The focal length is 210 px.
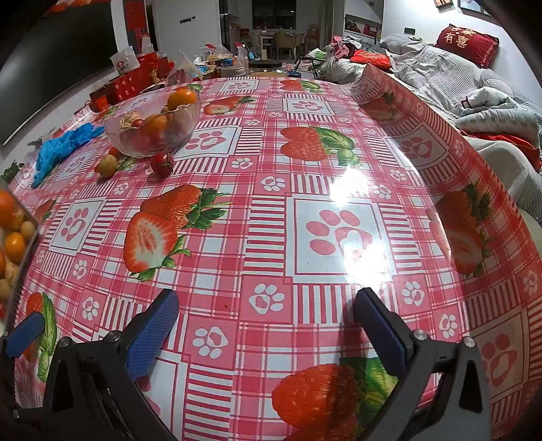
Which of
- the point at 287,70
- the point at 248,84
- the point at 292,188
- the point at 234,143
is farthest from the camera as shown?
the point at 287,70

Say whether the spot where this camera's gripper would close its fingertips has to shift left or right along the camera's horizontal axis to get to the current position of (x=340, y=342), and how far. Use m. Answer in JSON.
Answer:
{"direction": "right", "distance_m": 0.040}

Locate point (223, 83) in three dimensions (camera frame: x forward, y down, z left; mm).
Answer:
(369, -326, 92)

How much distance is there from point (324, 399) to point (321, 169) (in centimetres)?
17.9

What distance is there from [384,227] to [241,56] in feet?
2.396

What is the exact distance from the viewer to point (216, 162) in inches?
7.47

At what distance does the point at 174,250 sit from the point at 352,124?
0.269m

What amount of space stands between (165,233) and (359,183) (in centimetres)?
16.8

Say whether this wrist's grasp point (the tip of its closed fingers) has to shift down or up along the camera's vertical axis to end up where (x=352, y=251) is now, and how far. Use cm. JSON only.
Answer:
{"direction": "up", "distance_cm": 2.3}

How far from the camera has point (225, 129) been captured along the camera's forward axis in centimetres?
23.0

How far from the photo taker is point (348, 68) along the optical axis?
4.437 feet

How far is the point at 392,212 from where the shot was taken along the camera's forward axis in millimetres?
150

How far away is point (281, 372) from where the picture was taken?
0.295 ft

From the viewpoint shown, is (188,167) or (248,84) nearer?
(188,167)

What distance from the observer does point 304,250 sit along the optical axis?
0.133 meters

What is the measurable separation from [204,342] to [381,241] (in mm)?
134

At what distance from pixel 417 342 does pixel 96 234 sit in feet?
0.766

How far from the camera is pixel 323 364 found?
9.1 cm

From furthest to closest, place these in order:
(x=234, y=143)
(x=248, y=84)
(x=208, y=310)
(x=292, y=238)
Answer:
(x=248, y=84) → (x=234, y=143) → (x=292, y=238) → (x=208, y=310)

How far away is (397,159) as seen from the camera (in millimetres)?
195

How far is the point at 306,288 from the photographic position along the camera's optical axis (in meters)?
0.118

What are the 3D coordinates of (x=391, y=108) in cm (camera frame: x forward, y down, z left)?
(24.5, -19.9, -20.3)

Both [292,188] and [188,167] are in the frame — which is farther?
[188,167]

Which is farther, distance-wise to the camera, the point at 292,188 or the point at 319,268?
the point at 292,188

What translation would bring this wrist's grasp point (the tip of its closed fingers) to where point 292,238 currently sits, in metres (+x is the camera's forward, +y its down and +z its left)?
(0.009, -0.032, -0.017)

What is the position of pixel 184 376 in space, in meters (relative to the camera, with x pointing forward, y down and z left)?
(0.087, 0.078, 0.044)

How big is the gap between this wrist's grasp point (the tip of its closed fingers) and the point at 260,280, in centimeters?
1.1
